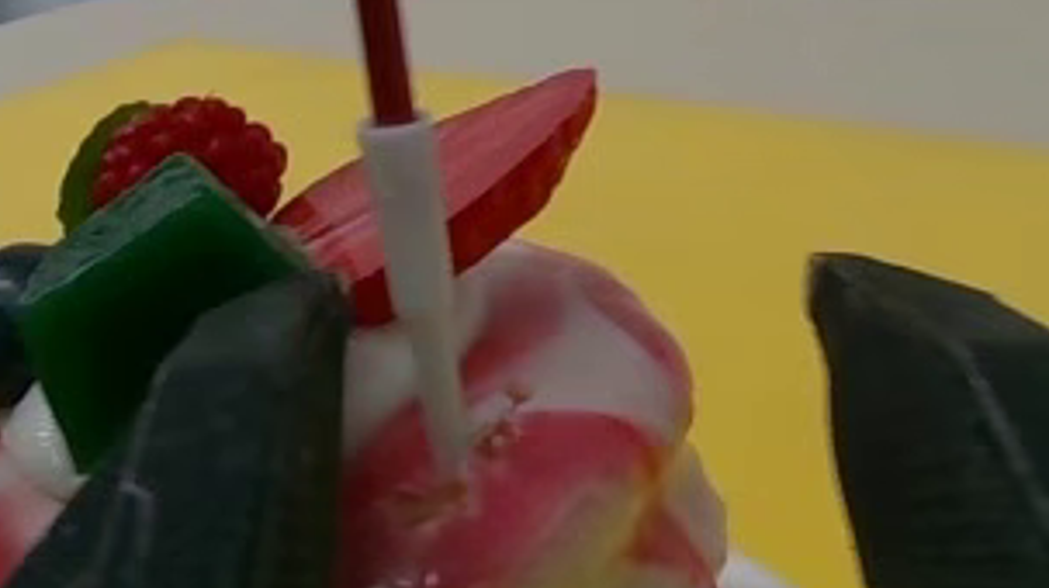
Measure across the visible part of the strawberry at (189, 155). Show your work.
Physical size ≈ 1.7 cm
Opposite edges: (106, 152), (286, 159)
Size in pixels = √((286 - 106)² + (159 - 152)²) = 180 px
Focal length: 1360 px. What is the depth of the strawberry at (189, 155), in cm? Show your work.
Depth = focal length × physical size / size in pixels = 1360 × 1.7 / 180 = 12.8 cm
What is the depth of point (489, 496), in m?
0.100
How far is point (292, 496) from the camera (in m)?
0.074
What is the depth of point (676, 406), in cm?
11.4
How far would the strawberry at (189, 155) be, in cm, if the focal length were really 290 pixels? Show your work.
Depth = focal length × physical size / size in pixels = 290 × 1.7 / 180 = 2.7 cm
